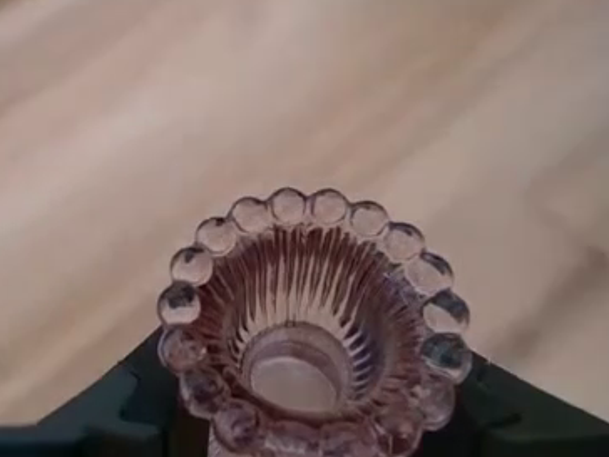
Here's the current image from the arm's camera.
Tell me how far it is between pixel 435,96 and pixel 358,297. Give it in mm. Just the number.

129

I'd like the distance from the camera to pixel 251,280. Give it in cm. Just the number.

8.0

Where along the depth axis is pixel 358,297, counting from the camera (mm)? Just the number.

83

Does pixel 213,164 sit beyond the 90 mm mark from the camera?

yes

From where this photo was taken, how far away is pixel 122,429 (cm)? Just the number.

5.4

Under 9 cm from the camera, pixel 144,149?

no

